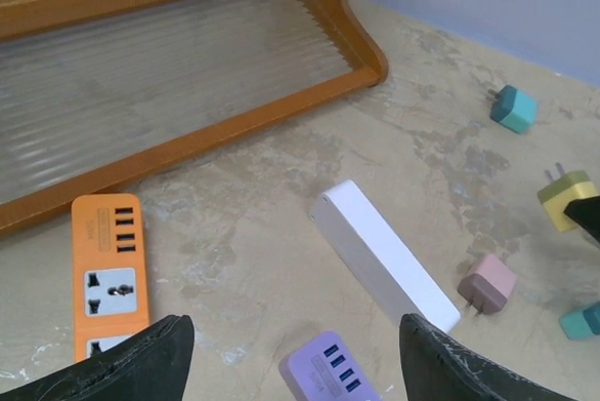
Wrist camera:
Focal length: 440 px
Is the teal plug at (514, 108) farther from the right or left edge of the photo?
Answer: left
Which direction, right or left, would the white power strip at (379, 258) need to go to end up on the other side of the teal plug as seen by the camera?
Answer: right
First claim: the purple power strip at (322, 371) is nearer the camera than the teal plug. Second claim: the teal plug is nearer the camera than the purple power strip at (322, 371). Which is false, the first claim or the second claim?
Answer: the second claim
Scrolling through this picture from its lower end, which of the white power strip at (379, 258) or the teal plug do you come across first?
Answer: the white power strip
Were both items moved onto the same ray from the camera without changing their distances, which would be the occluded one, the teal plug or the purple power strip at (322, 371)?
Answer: the teal plug
